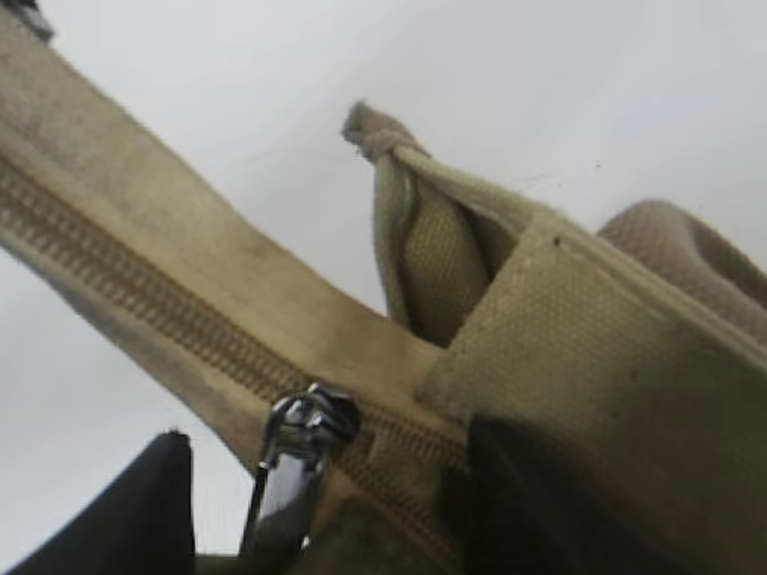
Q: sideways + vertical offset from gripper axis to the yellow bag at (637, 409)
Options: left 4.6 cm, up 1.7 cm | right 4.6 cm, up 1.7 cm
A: right 4.6 cm, up 1.7 cm
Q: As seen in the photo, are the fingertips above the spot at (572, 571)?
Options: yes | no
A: yes
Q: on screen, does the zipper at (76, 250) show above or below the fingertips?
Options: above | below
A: above
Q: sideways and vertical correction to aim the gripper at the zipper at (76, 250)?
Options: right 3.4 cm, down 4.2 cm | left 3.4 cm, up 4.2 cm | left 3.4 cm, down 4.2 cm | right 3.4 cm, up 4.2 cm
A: left 3.4 cm, up 4.2 cm
